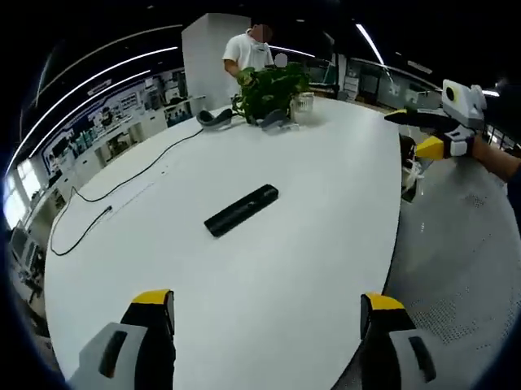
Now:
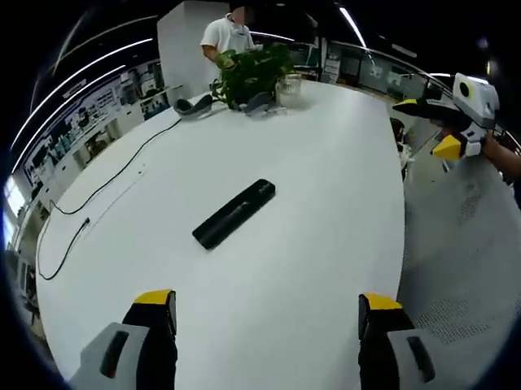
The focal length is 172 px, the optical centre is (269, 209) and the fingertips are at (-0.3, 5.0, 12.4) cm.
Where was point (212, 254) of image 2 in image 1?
[220, 242]
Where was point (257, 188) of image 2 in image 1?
[263, 192]
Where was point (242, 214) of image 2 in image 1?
[249, 210]
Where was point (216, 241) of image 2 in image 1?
[224, 230]
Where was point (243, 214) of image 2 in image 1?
[250, 211]
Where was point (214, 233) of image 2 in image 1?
[223, 224]
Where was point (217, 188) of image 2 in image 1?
[230, 189]
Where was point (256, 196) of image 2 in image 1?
[262, 197]
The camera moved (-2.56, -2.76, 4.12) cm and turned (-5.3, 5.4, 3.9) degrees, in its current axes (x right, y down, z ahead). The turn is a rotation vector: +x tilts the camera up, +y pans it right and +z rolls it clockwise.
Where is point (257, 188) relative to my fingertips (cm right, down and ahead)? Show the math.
Match in image 1: (263, 192)
Lens distortion: small
Without the rotation = (263, 192) rotated by (5.3, -5.4, -3.9) degrees = (245, 177)
Shift in x = 245 - 257 = -12 px
Pixels from centre = 245 - 269 = -24 px
Depth = (focal length * move right - pixels from centre * move ahead) / shift = (172 * (-2.56) - (-24) * 4.12) / (-12) = (-440.32 - (-98.88)) / (-12) = -341.44 / (-12) = 28.5 cm
Right of the camera = (x - centre x) * depth / focal length = (257 - 269) * 28.5 / 172 = -2.0 cm
Down from the camera = (y - centre y) * depth / focal length = (188 - 209) * 28.5 / 172 = -3.5 cm
Offset = (right, down, depth) - fingertips = (-2.0, -3.5, 28.5) - (-0.3, 5.0, 12.4) = (-1.7, -8.5, 16.1) cm
Is that point where the fingertips would close? no
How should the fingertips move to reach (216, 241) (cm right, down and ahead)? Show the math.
Match in image 1: (224, 230)
Lens distortion: small
Without the rotation = (224, 230) rotated by (5.3, -5.4, -3.9) degrees = (208, 218)
Shift in y = 218 - 241 = -23 px
Pixels from centre = 218 - 209 = 9 px
Depth = (focal length * move down - pixels from centre * move ahead) / shift = (172 * (-2.76) - 9 * 4.12) / (-23) = (-474.72 - 37.08) / (-23) = -511.8 / (-23) = 22.3 cm
Right of the camera ~ -7.2 cm
Down from the camera ~ 4.4 cm
Offset = (right, down, depth) - fingertips = (-7.2, 4.4, 22.3) - (-0.3, 5.0, 12.4) = (-6.9, -0.6, 9.9) cm
Is that point where the fingertips would close? no
